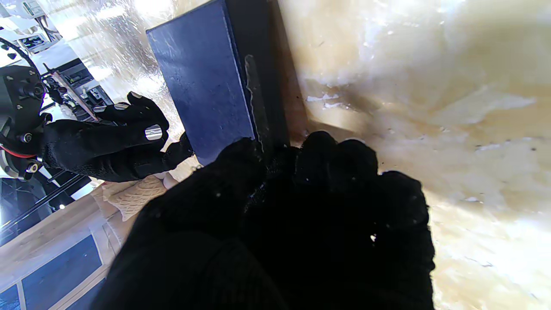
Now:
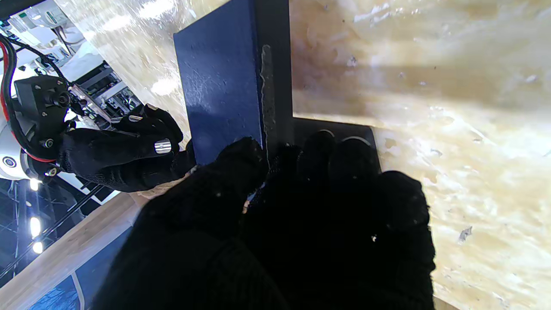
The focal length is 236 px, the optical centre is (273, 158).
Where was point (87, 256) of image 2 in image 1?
[37, 264]
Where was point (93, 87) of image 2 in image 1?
[77, 75]
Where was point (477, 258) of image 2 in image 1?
out of view
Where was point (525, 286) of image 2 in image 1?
out of view
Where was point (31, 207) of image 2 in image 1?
out of view
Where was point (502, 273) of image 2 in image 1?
out of view
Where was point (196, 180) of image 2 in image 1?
on the gripper
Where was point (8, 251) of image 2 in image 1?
out of view
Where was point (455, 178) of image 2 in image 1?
hidden
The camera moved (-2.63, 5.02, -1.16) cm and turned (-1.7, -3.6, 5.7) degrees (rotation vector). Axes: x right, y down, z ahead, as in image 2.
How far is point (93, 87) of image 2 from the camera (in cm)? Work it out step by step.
In image 1: (77, 75)
Lens distortion: small
Corrected for the turn = (77, 75) rotated by (1.7, 3.6, -5.7) degrees = (92, 90)
Parallax in y = 90 − 87 = 3 px, too small to triangulate
Depth by eye ≈ 285.9 cm
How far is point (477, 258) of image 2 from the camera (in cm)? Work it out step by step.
In image 1: out of view, so can't triangulate
Depth by eye ≈ 25.0 cm
